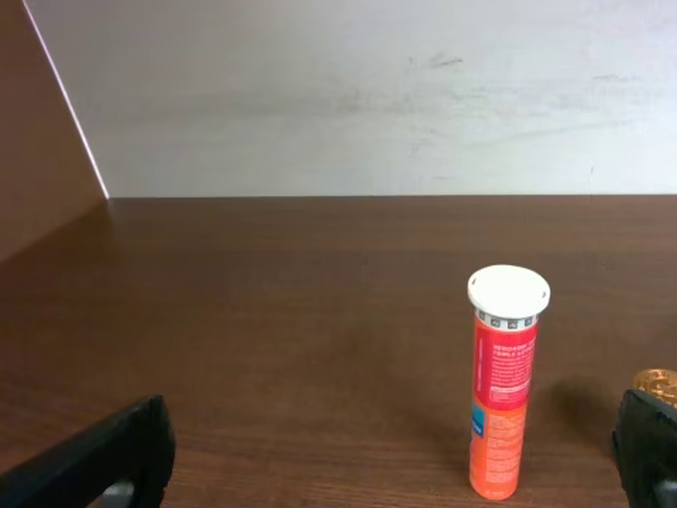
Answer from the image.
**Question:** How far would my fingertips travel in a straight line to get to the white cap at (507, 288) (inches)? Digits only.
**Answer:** 4.2

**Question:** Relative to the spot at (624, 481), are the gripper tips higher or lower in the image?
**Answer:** higher

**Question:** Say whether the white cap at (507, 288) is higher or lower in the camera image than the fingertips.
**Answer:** higher

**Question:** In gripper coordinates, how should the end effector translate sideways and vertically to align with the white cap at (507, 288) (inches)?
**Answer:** 1.8 to the right, 0.9 down

